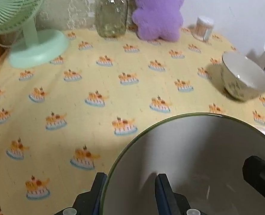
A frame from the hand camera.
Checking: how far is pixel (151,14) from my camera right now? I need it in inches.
17.0in
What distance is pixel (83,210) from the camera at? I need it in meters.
0.077m
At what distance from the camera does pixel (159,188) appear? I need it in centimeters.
9.9cm
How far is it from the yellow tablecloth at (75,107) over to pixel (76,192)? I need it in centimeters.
14.9cm
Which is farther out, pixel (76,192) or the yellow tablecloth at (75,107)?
the yellow tablecloth at (75,107)
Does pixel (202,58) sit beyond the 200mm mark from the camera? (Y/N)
Y
